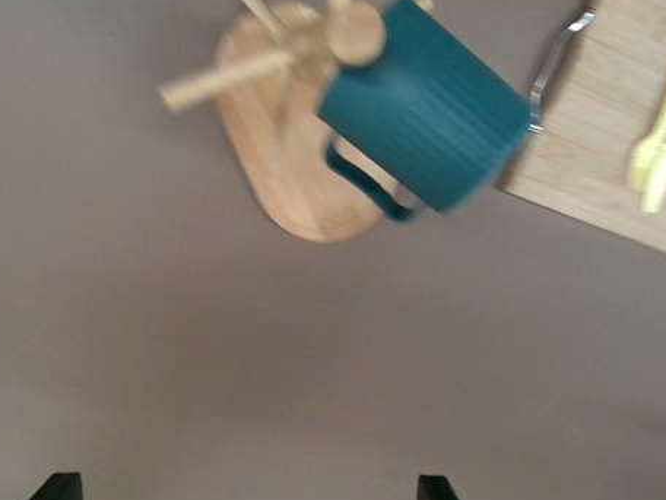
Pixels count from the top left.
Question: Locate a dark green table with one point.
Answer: Not visible

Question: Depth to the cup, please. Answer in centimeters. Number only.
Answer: 28.5

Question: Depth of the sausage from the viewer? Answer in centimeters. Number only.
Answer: No sausage in view

